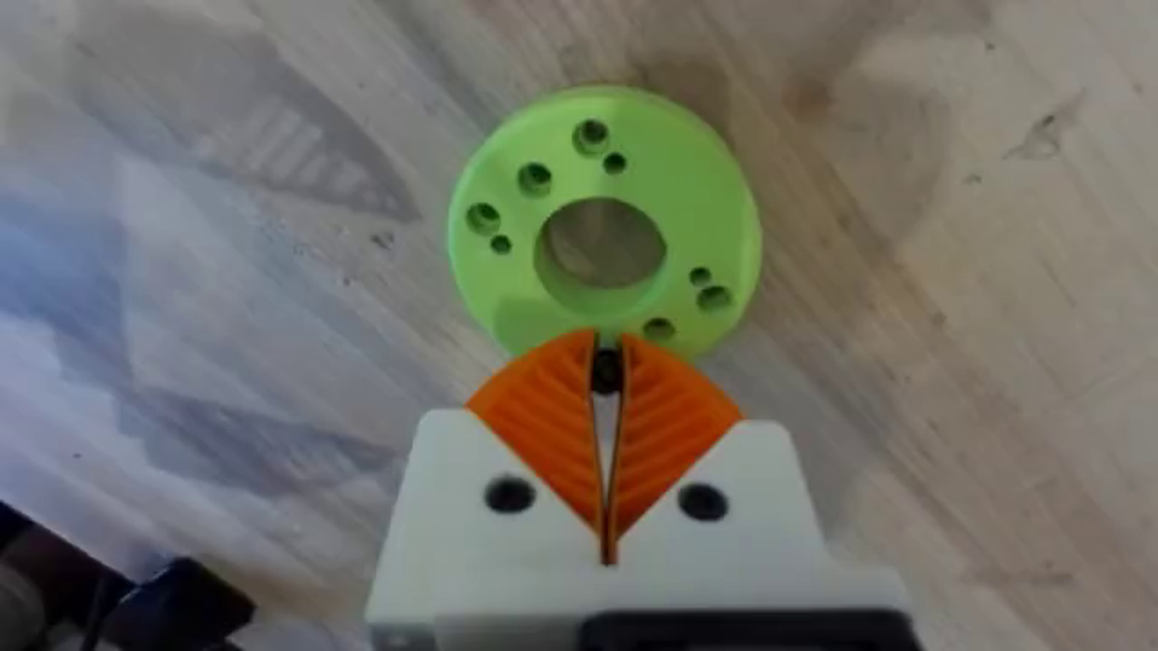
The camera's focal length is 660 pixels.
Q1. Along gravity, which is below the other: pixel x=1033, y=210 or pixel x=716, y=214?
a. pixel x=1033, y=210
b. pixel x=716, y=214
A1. a.

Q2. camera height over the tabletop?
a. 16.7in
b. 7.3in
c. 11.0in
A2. b.

